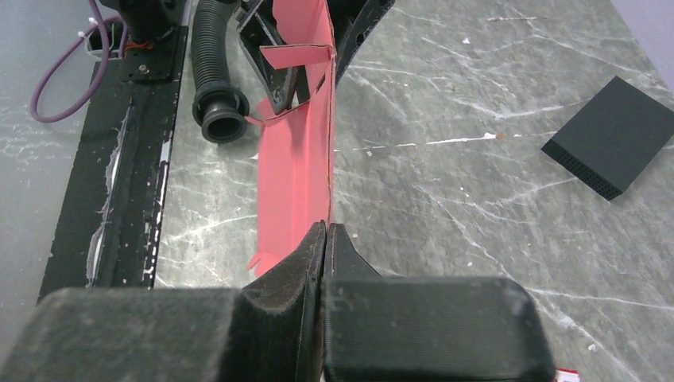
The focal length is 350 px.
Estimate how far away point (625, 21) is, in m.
0.558
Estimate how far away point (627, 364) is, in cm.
34.0
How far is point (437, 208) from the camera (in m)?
0.412
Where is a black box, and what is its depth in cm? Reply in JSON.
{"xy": [605, 146], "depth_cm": 42.1}
